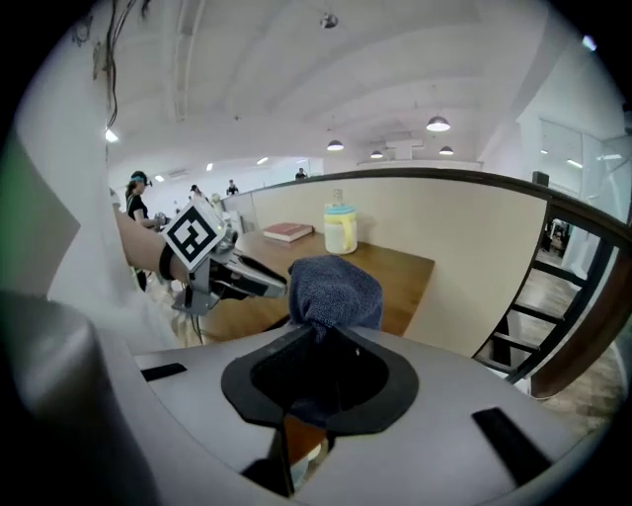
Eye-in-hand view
Q: Is the distance from the camera to pixel x=326, y=155 greater than the distance to the cloth?
A: Yes
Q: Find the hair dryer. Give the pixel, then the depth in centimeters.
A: Not visible
